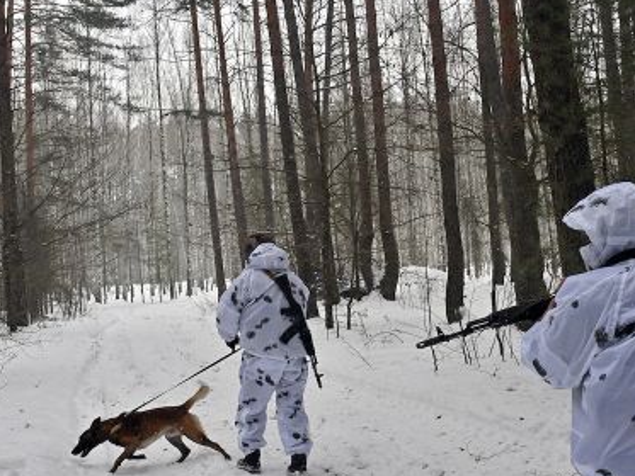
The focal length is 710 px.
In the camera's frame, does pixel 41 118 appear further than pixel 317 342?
Yes

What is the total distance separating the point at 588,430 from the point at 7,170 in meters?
16.1

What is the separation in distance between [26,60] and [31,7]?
97.1 inches

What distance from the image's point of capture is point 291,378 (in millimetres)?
5953

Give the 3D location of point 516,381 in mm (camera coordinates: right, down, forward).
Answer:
(2174, 1568, 7644)

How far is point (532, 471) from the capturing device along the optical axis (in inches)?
205

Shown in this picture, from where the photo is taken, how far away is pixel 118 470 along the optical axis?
6196 millimetres

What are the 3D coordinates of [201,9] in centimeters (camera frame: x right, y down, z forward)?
(-329, -654, 2069)

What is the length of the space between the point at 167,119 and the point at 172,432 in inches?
2010

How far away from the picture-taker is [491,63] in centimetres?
1396

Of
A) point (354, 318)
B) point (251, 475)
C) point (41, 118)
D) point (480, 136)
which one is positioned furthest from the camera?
point (41, 118)

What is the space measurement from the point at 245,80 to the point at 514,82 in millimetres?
30748

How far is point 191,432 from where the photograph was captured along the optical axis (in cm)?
626

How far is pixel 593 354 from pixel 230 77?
18576 millimetres

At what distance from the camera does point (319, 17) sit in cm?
2064

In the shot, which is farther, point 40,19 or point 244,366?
point 40,19

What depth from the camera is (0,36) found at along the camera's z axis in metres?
16.8

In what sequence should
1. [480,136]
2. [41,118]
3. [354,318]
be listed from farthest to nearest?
[41,118] > [354,318] > [480,136]

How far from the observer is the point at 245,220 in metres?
23.5

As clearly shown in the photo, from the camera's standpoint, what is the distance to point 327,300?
1271 centimetres

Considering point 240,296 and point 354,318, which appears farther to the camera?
point 354,318

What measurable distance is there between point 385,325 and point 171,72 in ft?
125

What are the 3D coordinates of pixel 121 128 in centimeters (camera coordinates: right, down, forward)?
(-1449, -816, 5404)
